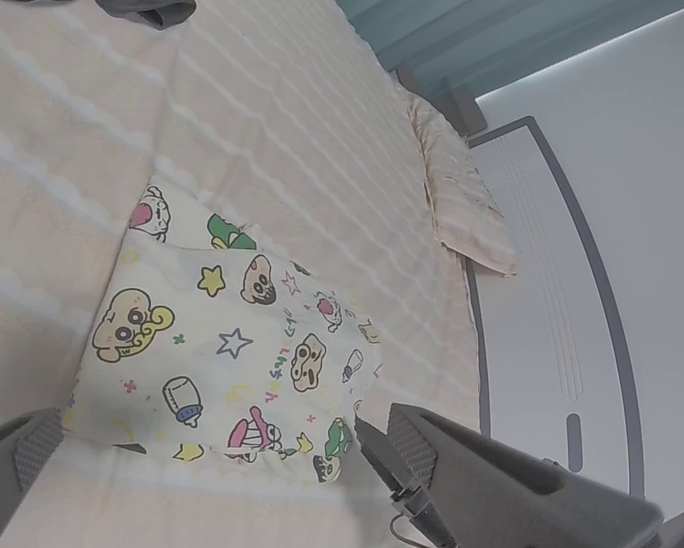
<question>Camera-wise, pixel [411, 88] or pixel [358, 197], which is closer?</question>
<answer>Pixel [358, 197].</answer>
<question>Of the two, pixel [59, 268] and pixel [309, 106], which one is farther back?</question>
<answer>Pixel [309, 106].</answer>
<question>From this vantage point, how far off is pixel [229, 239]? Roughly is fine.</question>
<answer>11 inches.</answer>
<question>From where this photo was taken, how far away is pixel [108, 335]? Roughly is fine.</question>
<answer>7 inches.</answer>
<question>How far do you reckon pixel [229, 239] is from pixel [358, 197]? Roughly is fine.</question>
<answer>15 inches.</answer>
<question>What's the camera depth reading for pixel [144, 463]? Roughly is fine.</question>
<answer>7 inches.</answer>
